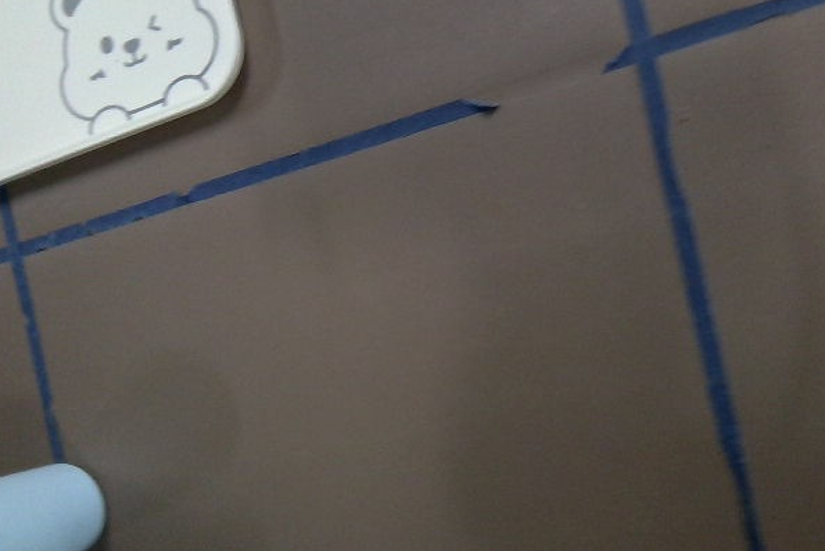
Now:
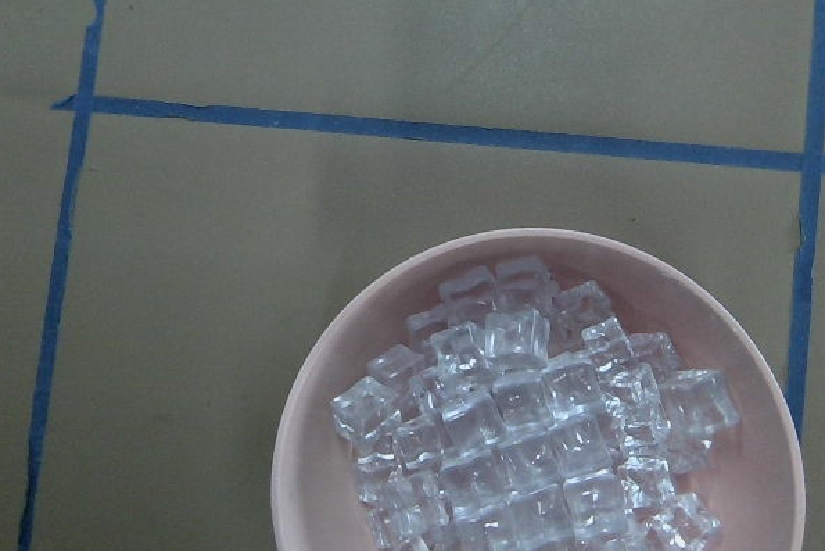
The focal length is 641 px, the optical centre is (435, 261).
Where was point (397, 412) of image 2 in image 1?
out of view
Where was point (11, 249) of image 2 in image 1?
[618, 241]
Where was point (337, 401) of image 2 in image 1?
out of view
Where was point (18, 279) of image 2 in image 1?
[639, 272]
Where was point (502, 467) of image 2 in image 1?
out of view
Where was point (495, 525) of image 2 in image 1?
out of view
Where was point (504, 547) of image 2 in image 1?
out of view
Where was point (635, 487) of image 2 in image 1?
out of view
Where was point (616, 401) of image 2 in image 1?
out of view
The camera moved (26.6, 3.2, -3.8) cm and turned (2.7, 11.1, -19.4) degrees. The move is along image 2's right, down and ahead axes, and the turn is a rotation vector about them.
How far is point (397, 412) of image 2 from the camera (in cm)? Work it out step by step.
Same point in image 1: out of view, so can't triangulate
Depth by eye ≈ 29.9 cm
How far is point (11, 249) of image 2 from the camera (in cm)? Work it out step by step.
Same point in image 1: (618, 241)
Lens distortion: small
Without the rotation = (618, 241) rotated by (-2.7, -11.1, 19.4) degrees = (483, 310)
Disparity in x = 483 - 11 = 472 px
Pixels from centre = 483 - 435 = 48 px
Depth = (focal length × move right - pixels from centre × move ahead) / disparity = (641 × 26.6 - 48 × (-3.8)) / 472 = (17050.6 - (-182.4)) / 472 = 17233 / 472 = 36.5 cm
